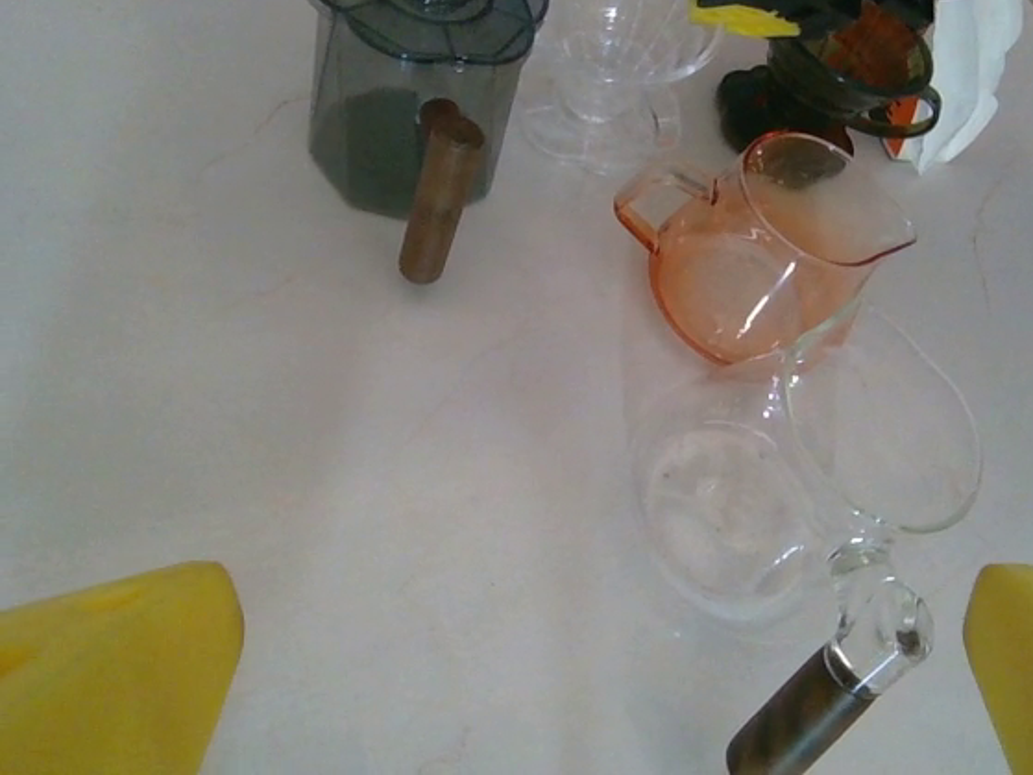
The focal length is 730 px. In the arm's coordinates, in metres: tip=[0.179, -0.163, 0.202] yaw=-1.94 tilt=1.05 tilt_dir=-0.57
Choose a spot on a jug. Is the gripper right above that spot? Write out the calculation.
Jug: at (765, 248)
Going straight down, the gripper lands at: (424, 718)
Error right in the image: about 0.110 m
Error up in the image: about 0.170 m
Image right, in the arm's axes = (cos(yaw), sin(yaw)) = (cos(-1.94), sin(-1.94)) = (-0.361, -0.933)
Image up, in the arm's axes = (-sin(yaw), cos(yaw)) = (0.933, -0.361)
Move = error right * image right + error up * image up = 0.110 * (-0.361, -0.933) + 0.170 * (0.933, -0.361) = (0.119, -0.164) m
New position = tip + move = (0.179, -0.163) + (0.119, -0.164) = (0.298, -0.327) m
Distance to move = sqrt(0.119^2 + (-0.164)^2) = 0.203 m
Lined up (within 0.02 m)? 0.203 >= 0.02, so no
